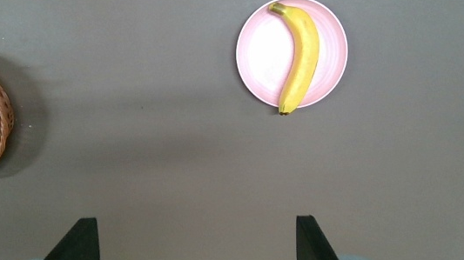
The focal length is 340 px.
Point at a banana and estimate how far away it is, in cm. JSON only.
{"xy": [298, 20], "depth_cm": 56.9}
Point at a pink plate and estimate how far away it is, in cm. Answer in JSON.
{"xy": [265, 43], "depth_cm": 60.9}
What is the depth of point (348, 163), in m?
0.65
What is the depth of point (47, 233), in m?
0.69
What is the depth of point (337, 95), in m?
0.63
